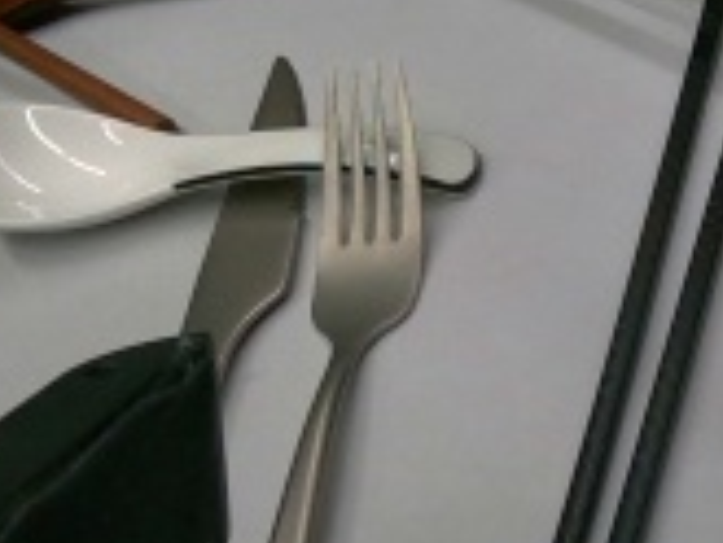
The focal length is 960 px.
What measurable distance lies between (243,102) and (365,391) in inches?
4.48

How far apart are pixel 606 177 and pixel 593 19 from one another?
6.5cm

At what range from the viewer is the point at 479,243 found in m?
0.204

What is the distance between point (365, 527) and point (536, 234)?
72 millimetres

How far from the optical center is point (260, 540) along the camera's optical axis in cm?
16.9

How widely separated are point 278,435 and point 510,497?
48 millimetres

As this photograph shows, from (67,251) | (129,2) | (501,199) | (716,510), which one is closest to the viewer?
(716,510)

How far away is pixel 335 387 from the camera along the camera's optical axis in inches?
7.34

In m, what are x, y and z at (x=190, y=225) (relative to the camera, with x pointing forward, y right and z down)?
(0.239, -0.038, -0.011)

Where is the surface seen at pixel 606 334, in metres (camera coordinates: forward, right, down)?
(0.175, 0.046, 0.012)

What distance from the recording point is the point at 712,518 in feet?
0.469

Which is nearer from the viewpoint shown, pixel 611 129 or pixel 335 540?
pixel 335 540

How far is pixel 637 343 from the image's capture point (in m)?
0.170

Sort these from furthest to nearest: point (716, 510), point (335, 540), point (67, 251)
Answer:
1. point (67, 251)
2. point (335, 540)
3. point (716, 510)

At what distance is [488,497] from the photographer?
0.160m

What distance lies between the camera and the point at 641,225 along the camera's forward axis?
18.9 centimetres

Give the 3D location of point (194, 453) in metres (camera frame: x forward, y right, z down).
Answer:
(0.087, -0.014, 0.016)

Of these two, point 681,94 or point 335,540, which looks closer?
point 335,540

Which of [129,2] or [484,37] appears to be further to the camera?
[129,2]

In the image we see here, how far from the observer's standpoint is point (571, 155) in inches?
8.41

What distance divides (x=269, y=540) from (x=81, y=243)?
0.109 m

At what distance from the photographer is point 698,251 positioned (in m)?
0.178

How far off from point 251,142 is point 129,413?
0.157 meters
